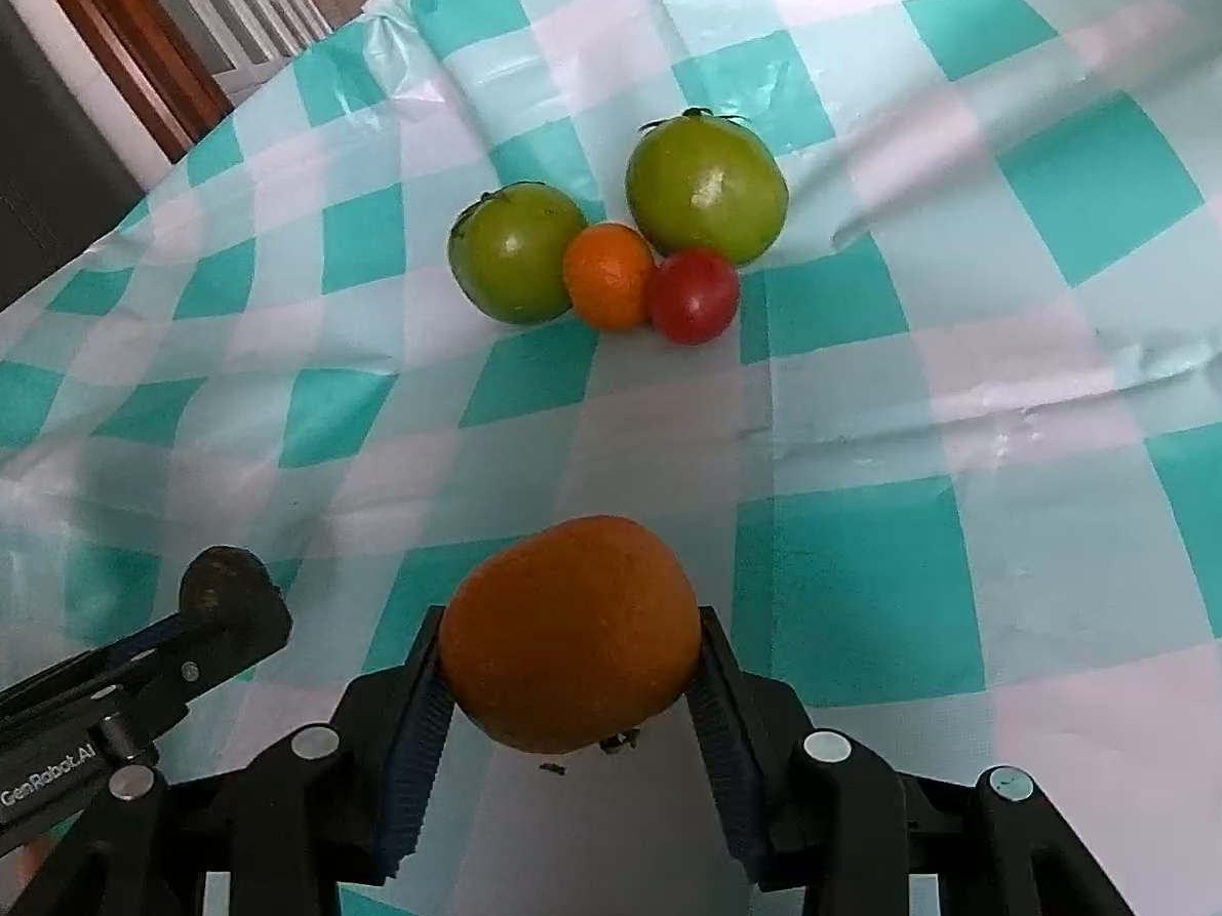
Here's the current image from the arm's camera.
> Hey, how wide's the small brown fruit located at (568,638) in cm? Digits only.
4.3
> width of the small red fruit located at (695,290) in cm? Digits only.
3.1
